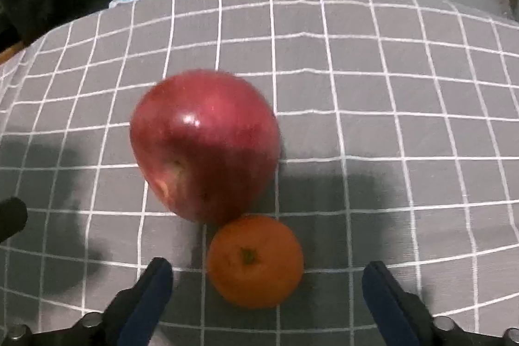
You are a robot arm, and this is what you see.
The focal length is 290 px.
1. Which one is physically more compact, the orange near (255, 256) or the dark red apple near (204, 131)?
the orange
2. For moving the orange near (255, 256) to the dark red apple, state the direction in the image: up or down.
up
